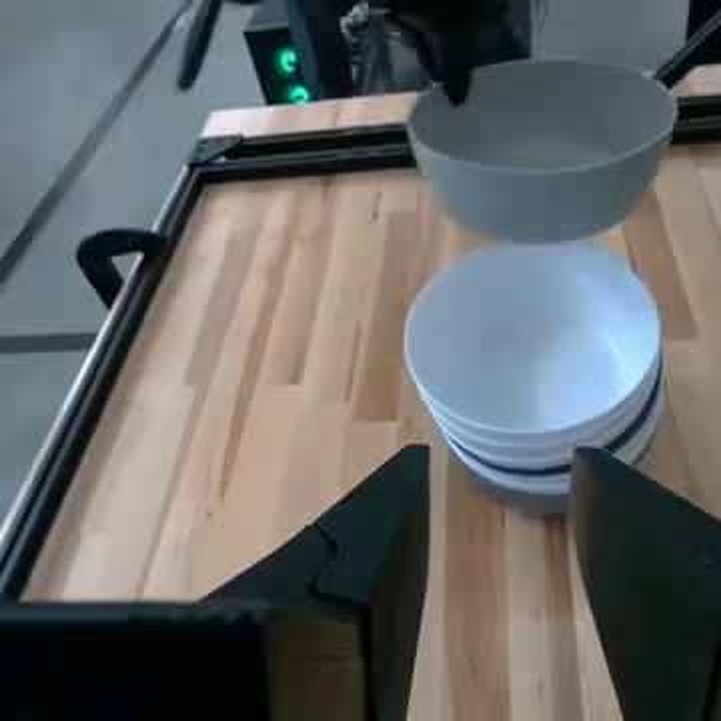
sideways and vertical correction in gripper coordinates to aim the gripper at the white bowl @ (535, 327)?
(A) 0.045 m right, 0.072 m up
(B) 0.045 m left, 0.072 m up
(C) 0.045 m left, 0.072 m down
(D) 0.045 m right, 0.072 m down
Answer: (D)
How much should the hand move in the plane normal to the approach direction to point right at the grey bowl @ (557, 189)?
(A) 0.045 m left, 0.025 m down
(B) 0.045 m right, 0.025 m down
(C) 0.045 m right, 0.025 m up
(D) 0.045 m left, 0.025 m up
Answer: (C)
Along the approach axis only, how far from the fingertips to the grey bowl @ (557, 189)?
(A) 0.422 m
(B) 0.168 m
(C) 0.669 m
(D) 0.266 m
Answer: (D)
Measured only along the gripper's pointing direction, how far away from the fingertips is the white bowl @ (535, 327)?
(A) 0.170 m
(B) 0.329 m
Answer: (B)
